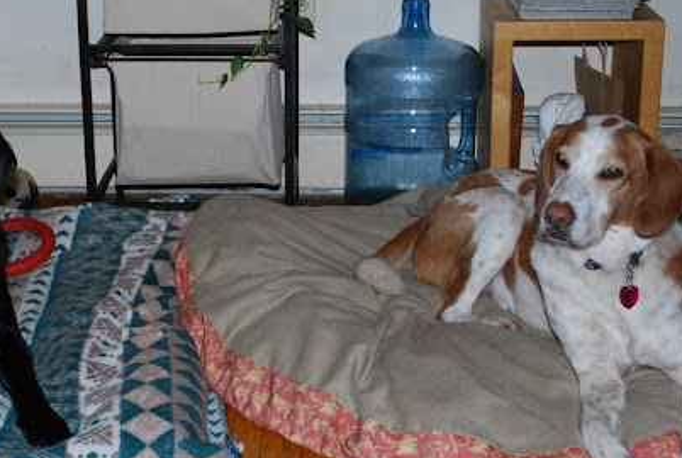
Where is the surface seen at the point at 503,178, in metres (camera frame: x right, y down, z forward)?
(0.40, -0.13, 3.06)

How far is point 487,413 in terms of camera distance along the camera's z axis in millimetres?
2483

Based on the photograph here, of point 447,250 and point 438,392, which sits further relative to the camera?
point 447,250

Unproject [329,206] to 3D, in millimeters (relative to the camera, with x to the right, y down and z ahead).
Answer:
(-35, -71, 3742)

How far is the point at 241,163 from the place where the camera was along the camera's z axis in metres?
3.68

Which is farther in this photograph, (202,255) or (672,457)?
(202,255)

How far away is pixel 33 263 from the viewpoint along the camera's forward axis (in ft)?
10.5

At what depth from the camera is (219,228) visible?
319 cm

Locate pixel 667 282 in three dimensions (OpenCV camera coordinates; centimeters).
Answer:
(68, 11, 259)

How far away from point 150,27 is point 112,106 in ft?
1.21

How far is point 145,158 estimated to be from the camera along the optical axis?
3654 millimetres

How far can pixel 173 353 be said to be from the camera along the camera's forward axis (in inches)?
108

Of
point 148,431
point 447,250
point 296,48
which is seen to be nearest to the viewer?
point 148,431

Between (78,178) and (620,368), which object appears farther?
(78,178)

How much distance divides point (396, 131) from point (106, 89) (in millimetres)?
1011

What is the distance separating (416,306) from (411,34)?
1199 mm

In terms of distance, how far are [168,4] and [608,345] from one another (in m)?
1.65

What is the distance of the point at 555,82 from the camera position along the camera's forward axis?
4.08 m

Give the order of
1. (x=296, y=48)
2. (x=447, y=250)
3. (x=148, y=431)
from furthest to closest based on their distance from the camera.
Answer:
(x=296, y=48) → (x=447, y=250) → (x=148, y=431)

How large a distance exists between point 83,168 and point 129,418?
1.88 m

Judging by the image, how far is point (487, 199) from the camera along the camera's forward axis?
2.96m

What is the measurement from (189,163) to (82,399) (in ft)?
4.07

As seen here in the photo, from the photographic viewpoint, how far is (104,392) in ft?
8.44
